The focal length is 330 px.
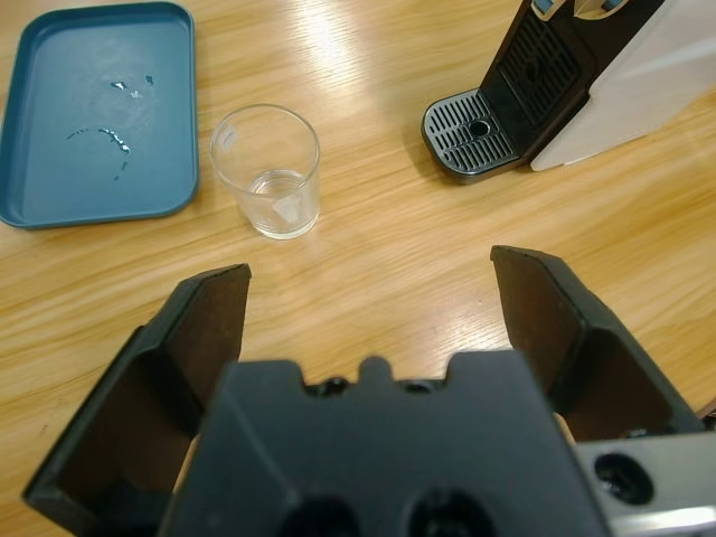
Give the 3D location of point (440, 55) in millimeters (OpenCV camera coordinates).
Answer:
(82, -258, 364)

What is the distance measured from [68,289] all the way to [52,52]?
24.9 centimetres

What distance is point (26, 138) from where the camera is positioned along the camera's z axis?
0.289 m

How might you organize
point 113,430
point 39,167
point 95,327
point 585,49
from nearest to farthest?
point 113,430 → point 585,49 → point 95,327 → point 39,167

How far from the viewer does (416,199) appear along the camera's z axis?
0.320 metres

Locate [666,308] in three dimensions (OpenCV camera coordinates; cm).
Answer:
(29.4, 1.8, 32.1)

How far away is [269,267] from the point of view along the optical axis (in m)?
0.289

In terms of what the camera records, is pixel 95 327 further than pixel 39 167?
No

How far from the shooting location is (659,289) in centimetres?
32.5

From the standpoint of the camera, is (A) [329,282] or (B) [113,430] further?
(A) [329,282]

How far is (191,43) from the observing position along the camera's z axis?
1.045 ft

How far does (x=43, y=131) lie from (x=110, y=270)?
0.502ft

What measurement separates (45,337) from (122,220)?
4.29 inches

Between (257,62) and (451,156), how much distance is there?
22.1 cm

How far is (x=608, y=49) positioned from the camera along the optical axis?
20.5 cm

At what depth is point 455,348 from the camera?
29.1 centimetres

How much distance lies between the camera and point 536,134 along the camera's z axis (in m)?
0.287

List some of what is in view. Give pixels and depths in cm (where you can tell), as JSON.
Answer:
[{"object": "teal tray", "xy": [101, 111], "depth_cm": 30.3}, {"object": "clear cup", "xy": [269, 172]}]
